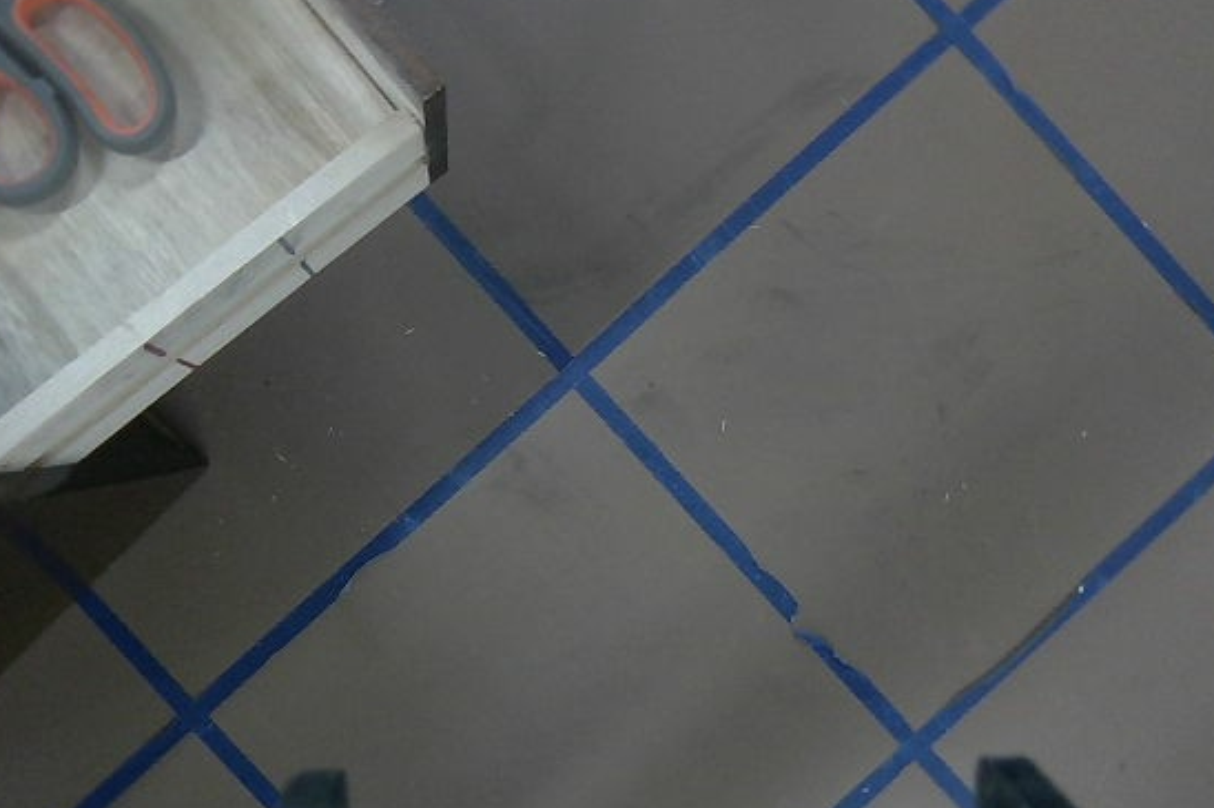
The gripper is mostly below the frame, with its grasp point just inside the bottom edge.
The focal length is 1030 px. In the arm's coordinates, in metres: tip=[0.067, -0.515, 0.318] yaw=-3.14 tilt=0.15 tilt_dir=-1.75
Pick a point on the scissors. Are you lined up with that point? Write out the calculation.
Scissors: pixel (34, 45)
Spot straight below the gripper: (593, 565)
Gap right in the picture ≈ -0.192 m
Gap up in the picture ≈ 0.197 m
Picture right, in the arm's axes = (cos(yaw), sin(yaw)) = (cos(-3.14), sin(-3.14)) = (-1.000, -0.002)
Picture up, in the arm's axes = (-sin(yaw), cos(yaw)) = (0.002, -1.000)
Move = gap right × picture right + gap up × picture up = -0.192 × (-1.000, -0.002) + 0.197 × (0.002, -1.000) = (0.192, -0.197) m
Goal = tip + move = (0.067, -0.515) + (0.192, -0.197) = (0.259, -0.712) m
Distance to move = √(0.192² + (-0.197)²) = 0.275 m
Lined up (within 0.02 m)? 0.275 ≥ 0.02, so no
